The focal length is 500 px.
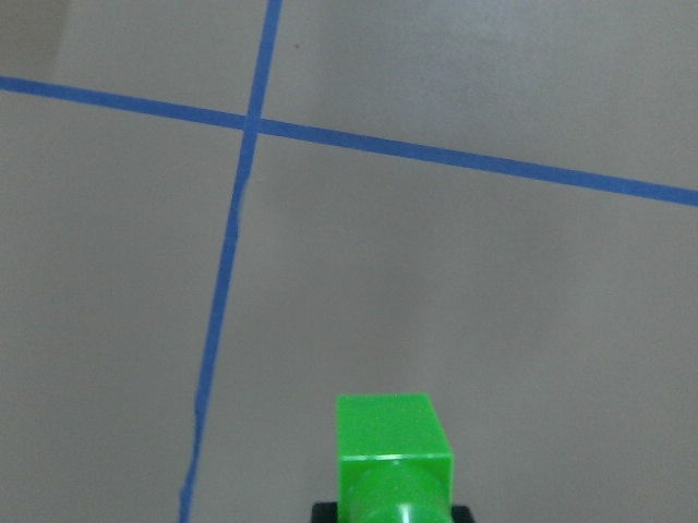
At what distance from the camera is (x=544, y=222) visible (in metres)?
0.33

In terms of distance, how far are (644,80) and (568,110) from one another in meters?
0.05

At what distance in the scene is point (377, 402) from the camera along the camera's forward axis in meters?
0.17

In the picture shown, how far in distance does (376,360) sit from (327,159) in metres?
0.14

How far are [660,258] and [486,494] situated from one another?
190mm

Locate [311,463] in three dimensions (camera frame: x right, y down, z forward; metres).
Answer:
(-0.026, 0.138, 0.341)

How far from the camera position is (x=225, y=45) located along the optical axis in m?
0.35

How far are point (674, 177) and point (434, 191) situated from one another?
6.00 inches

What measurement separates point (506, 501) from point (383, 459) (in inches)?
9.36

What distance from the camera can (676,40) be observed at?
0.32 meters

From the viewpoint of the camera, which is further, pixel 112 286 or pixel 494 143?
pixel 112 286

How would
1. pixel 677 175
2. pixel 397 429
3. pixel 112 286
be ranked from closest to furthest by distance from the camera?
pixel 397 429 → pixel 677 175 → pixel 112 286

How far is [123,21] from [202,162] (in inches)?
4.55

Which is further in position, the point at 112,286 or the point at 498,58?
the point at 112,286

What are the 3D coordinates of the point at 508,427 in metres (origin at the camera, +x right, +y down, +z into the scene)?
(0.104, 0.110, 0.330)

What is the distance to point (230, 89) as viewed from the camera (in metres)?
0.35

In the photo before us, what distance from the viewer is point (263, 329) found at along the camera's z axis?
1.128ft

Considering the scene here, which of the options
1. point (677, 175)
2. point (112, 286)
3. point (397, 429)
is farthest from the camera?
point (112, 286)

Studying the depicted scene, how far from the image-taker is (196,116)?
348 millimetres

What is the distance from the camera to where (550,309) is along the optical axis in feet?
1.08

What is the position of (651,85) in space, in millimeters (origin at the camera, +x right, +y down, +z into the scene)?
(194, -112, 323)

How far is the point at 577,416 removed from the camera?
32.7 cm
